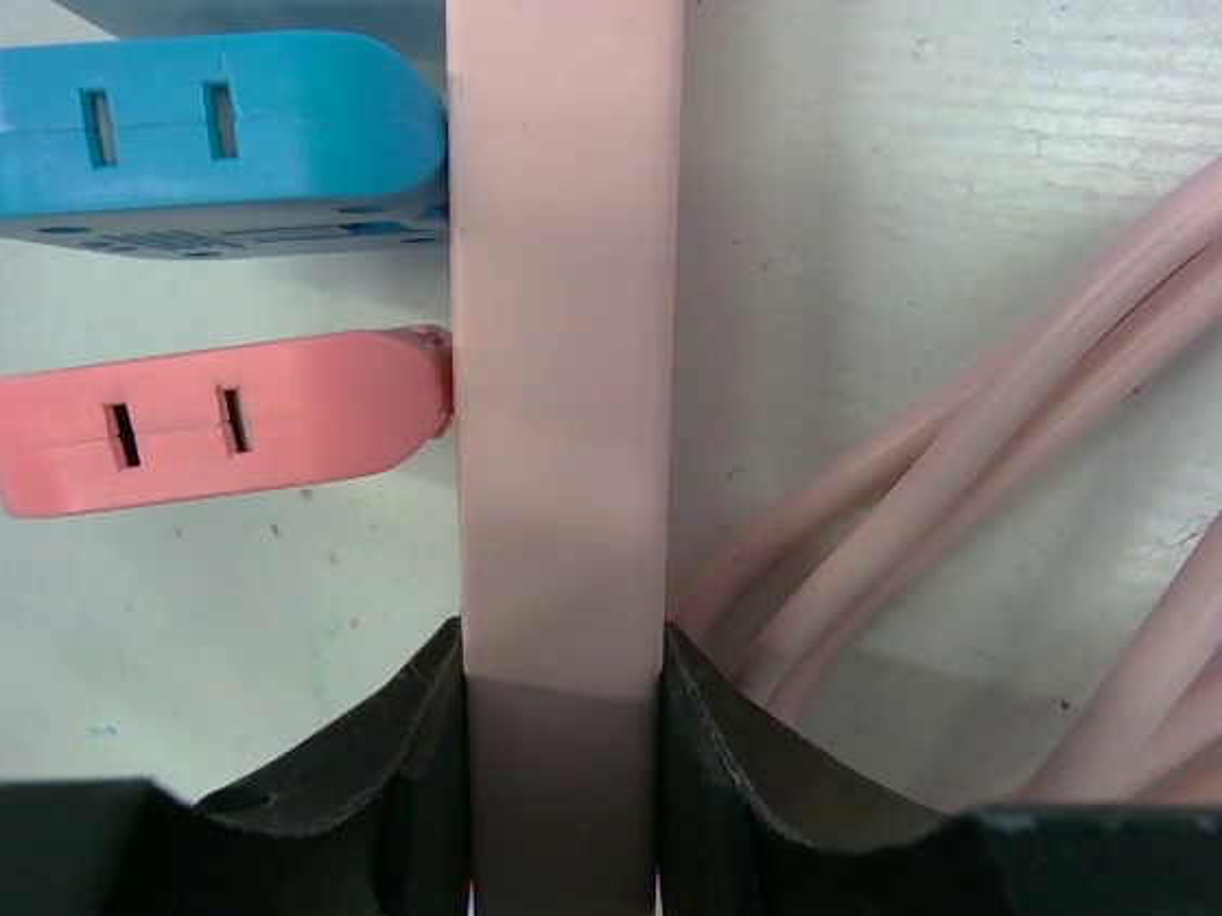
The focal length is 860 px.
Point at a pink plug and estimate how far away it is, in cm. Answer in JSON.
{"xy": [208, 438], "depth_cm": 10.1}
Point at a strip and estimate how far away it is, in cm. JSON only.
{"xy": [562, 329], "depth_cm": 10.4}
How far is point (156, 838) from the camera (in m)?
0.04
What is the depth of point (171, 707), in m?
0.24
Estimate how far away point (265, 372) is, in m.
0.10
